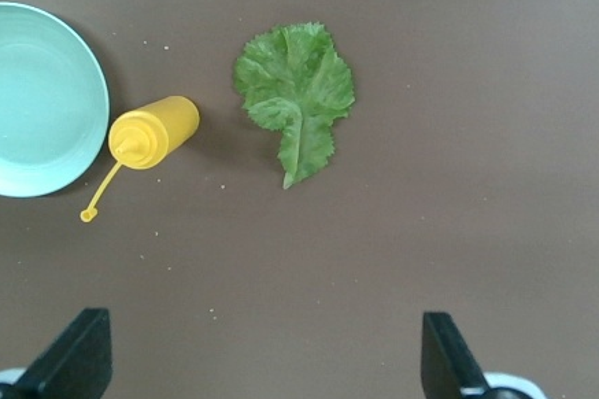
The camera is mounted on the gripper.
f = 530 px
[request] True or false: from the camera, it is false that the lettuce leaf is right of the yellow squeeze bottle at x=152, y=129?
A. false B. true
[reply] A
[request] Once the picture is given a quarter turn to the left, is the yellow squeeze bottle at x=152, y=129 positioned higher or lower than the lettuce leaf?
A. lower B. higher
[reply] A
